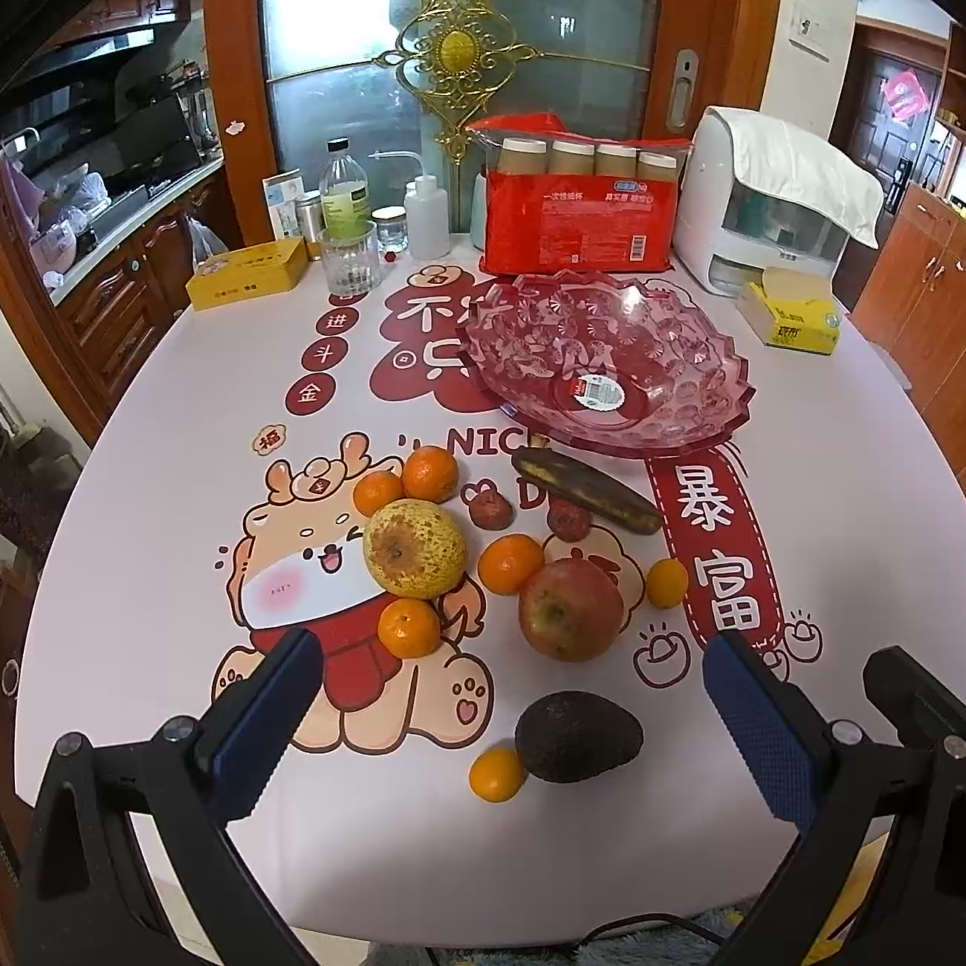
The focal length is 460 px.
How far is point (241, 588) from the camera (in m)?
0.31
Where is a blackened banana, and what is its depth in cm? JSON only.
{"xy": [587, 491], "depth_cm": 31.7}
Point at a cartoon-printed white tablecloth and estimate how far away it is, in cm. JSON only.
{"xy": [177, 461], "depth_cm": 37.6}
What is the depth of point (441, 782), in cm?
24.7
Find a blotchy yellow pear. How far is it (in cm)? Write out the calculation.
Location: (415, 548)
Opposite edges: (362, 542), (467, 555)
Span in pixels = √((467 - 362)² + (555 - 542)²) = 106 px
True span ≈ 6.8 cm
Distance = focal length × true span / span in pixels = 460 × 6.8 / 106 = 29.5 cm
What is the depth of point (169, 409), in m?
0.42
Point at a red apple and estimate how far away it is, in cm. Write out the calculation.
Location: (571, 610)
Opposite edges: (530, 645), (609, 579)
Span in pixels = √((609 - 530)² + (645 - 579)²) = 103 px
True span ≈ 6.3 cm
Distance = focal length × true span / span in pixels = 460 × 6.3 / 103 = 28.1 cm
